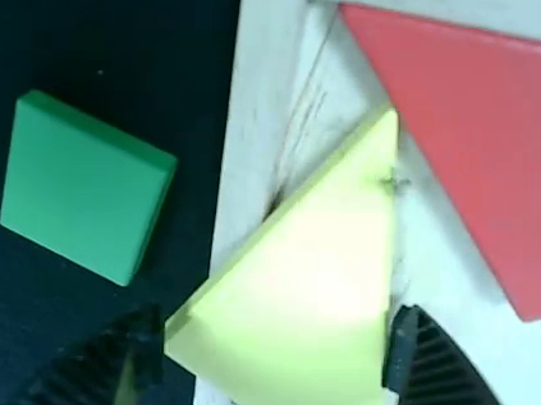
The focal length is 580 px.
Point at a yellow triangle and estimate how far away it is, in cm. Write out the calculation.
Location: (306, 307)
Edge pixels: (193, 295), (387, 303)
Span in pixels = sqrt((387 - 193)**2 + (303 - 295)**2) = 194 px
Actual span ~ 4.4 cm
Depth = focal length * actual span / span in pixels = 580 * 4.4 / 194 = 13.2 cm
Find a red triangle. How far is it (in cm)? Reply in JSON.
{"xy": [510, 165], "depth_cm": 10.2}
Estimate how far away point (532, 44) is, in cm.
9.0
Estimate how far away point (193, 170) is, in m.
0.129
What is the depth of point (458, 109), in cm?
9.9
